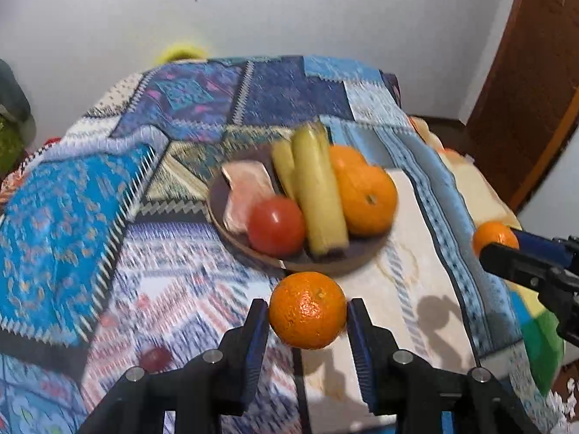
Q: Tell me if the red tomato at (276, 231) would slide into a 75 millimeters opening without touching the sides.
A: yes
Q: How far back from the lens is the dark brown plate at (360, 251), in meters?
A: about 0.238 meters
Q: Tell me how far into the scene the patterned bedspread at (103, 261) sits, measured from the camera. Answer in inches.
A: about 7.3 inches
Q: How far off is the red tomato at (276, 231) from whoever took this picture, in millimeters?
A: about 198 millimeters
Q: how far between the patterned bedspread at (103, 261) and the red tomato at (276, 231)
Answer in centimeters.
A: about 16.3 centimeters
